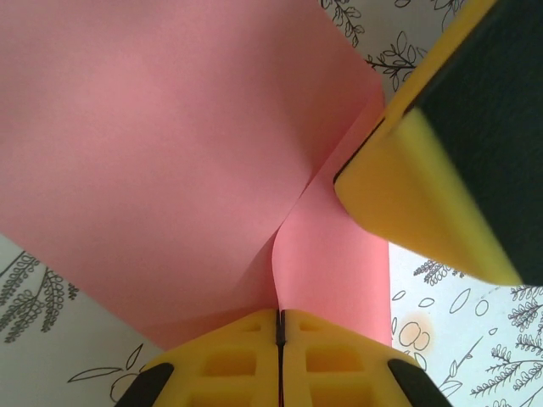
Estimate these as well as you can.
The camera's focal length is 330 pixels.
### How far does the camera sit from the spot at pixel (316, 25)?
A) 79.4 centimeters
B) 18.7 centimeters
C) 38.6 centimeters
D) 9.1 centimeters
D

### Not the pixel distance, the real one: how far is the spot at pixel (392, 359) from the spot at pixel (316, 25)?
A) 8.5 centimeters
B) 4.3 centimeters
A

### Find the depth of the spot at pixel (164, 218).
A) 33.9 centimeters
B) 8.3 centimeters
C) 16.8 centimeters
B

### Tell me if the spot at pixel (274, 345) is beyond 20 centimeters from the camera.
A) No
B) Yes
A

